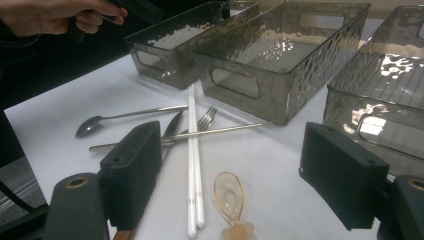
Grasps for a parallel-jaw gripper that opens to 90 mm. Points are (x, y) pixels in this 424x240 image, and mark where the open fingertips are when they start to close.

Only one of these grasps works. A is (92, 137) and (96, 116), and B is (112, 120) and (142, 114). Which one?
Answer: A

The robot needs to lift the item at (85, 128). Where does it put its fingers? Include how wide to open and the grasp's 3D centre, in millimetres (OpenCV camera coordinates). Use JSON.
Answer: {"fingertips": [[116, 127], [117, 111]], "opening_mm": 45, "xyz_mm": [-151, -2, 344]}

